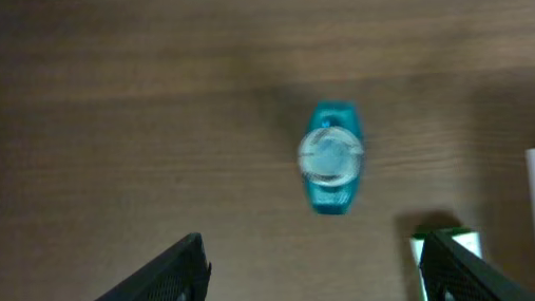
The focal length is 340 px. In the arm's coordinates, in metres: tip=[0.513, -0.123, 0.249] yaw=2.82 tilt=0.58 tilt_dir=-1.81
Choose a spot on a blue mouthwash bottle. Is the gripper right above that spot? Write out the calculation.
Blue mouthwash bottle: pixel (330, 148)
Going straight down, the gripper lands at: (326, 205)
Offset right in the image ≈ 0.003 m
Offset up in the image ≈ 0.034 m
Image right, in the arm's axes = (cos(yaw), sin(yaw)) = (cos(2.82), sin(2.82)) = (-0.949, 0.316)
Image up, in the arm's axes = (-sin(yaw), cos(yaw)) = (-0.316, -0.949)
Move = offset right × image right + offset up × image up = 0.003 × (-0.949, 0.316) + 0.034 × (-0.316, -0.949) = (-0.014, -0.031) m
Target = tip + move = (0.513, -0.123) + (-0.014, -0.031) = (0.499, -0.154) m
Length of the move = √((-0.014)² + (-0.031)²) = 0.034 m
Lined up (within 0.02 m)? 0.034 ≥ 0.02, so no
